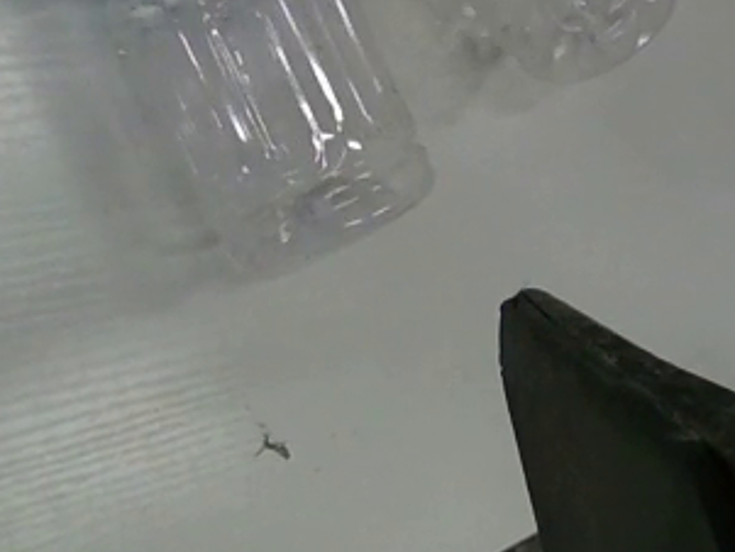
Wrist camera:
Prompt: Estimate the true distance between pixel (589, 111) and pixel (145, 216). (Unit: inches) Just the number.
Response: 9

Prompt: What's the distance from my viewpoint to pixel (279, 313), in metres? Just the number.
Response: 0.31

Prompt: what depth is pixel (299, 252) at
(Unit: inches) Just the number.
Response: 12

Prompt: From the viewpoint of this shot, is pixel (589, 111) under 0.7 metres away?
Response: yes

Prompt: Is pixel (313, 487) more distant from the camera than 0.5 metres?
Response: no

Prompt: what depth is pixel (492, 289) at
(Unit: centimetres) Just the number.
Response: 37

